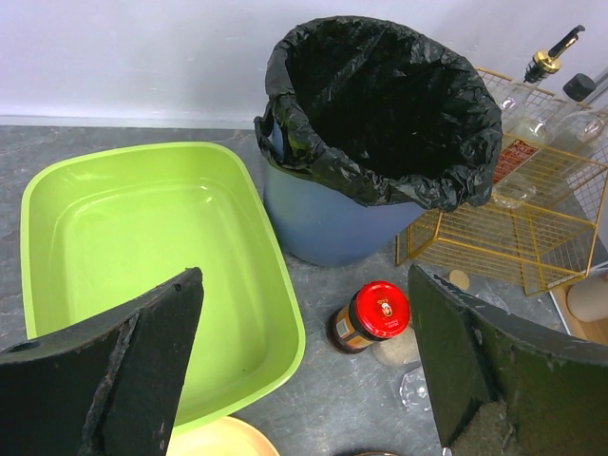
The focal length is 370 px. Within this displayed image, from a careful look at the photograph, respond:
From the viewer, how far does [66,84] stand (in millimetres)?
554

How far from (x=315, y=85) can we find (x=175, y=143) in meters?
0.212

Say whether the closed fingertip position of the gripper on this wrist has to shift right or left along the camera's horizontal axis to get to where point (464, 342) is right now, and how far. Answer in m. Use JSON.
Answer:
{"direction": "right", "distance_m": 0.042}

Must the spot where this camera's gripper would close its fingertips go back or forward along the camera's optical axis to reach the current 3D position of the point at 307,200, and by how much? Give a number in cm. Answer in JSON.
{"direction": "forward", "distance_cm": 27.2}

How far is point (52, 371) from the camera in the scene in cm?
6.4

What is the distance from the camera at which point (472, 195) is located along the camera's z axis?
0.357 metres

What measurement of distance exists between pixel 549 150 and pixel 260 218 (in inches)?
17.07

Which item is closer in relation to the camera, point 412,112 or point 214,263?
point 412,112

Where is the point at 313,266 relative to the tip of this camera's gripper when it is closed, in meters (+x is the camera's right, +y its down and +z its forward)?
(0.009, 0.039, 0.430)

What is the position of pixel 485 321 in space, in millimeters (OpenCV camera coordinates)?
(42, 22, 88)

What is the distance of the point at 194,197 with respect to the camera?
57.7 cm

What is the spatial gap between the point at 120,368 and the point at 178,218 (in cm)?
49.4

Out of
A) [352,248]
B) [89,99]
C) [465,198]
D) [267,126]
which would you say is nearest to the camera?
[465,198]

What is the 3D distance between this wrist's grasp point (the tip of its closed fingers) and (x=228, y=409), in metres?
0.307

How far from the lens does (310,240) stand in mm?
490

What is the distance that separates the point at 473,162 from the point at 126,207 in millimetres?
466

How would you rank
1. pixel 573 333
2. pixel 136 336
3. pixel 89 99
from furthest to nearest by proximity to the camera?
pixel 573 333 → pixel 89 99 → pixel 136 336

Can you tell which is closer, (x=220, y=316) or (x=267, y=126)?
(x=267, y=126)

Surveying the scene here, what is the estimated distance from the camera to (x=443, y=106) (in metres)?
0.454

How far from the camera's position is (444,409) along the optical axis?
0.358ft

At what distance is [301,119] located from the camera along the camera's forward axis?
1.090 ft

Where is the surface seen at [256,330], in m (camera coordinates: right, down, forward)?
(-0.074, 0.139, 0.510)

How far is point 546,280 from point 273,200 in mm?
531

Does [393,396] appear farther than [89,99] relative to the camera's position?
No

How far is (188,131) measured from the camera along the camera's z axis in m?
0.640

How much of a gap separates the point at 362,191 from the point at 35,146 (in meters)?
0.519

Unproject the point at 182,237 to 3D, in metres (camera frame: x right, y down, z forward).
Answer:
(-0.186, 0.012, 0.543)
